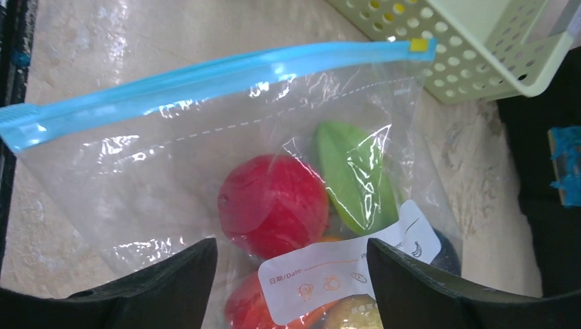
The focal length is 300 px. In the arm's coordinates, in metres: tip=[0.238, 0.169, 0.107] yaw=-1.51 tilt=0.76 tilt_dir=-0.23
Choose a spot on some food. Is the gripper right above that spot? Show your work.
Food: at (273, 199)
Spot straight below the gripper: (278, 229)
Error right in the picture ≈ -0.003 m
Error up in the picture ≈ 0.017 m
Picture right, in the arm's axes = (cos(yaw), sin(yaw)) = (cos(-1.51), sin(-1.51)) = (0.061, -0.998)
Picture up, in the arm's axes = (-sin(yaw), cos(yaw)) = (0.998, 0.061)
Move = error right · picture right + error up · picture up = -0.003 · (0.061, -0.998) + 0.017 · (0.998, 0.061) = (0.017, 0.004) m
Goal = tip + move = (0.238, 0.169) + (0.017, 0.004) = (0.255, 0.173) m
Distance to move = √(0.017² + 0.004²) = 0.017 m
Lined up (within 0.02 m)? 0.017 < 0.02, so yes
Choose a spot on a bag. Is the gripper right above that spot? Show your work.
Bag: at (188, 150)
Spot straight below the gripper: (278, 229)
Error right in the picture ≈ -0.055 m
Error up in the picture ≈ 0.048 m
Picture right, in the arm's axes = (cos(yaw), sin(yaw)) = (cos(-1.51), sin(-1.51)) = (0.061, -0.998)
Picture up, in the arm's axes = (-sin(yaw), cos(yaw)) = (0.998, 0.061)
Move = error right · picture right + error up · picture up = -0.055 · (0.061, -0.998) + 0.048 · (0.998, 0.061) = (0.045, 0.058) m
Goal = tip + move = (0.238, 0.169) + (0.045, 0.058) = (0.283, 0.227) m
Distance to move = √(0.045² + 0.058²) = 0.073 m
Lined up (within 0.02 m)? 0.073 ≥ 0.02, so no
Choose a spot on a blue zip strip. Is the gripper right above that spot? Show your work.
Blue zip strip: at (33, 125)
Spot straight below the gripper: (278, 229)
Error right in the picture ≈ -0.102 m
Error up in the picture ≈ 0.053 m
Picture right, in the arm's axes = (cos(yaw), sin(yaw)) = (cos(-1.51), sin(-1.51)) = (0.061, -0.998)
Picture up, in the arm's axes = (-sin(yaw), cos(yaw)) = (0.998, 0.061)
Move = error right · picture right + error up · picture up = -0.102 · (0.061, -0.998) + 0.053 · (0.998, 0.061) = (0.047, 0.105) m
Goal = tip + move = (0.238, 0.169) + (0.047, 0.105) = (0.285, 0.274) m
Distance to move = √(0.047² + 0.105²) = 0.115 m
Lined up (within 0.02 m)? 0.115 ≥ 0.02, so no
